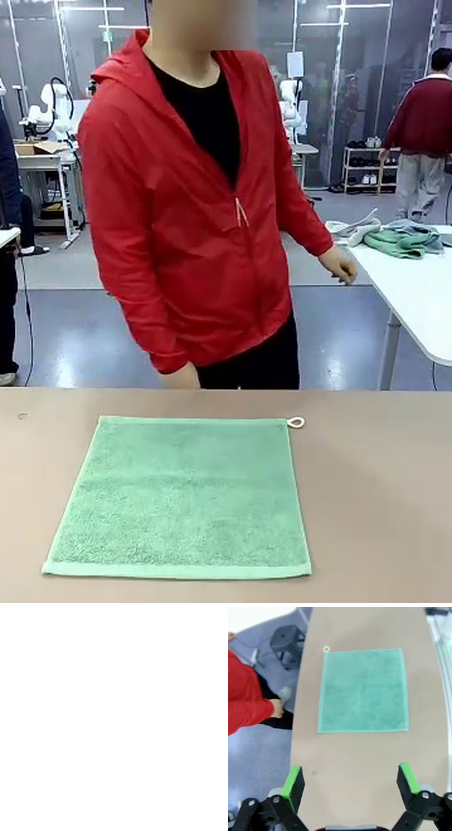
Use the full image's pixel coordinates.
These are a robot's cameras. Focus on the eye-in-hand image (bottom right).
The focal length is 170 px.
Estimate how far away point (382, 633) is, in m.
0.681
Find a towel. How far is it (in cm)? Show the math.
Position in the image: (364, 691)
Edges: (320, 692), (407, 690)
Size in the image = sqrt((407 - 320)**2 + (692 - 690)**2) = 87 px
Actual size ~ 33.9 cm
Depth = focal length * actual size / size in the image = 170 * 33.9 / 87 = 66.2 cm
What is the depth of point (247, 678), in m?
0.652
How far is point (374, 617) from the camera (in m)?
0.710
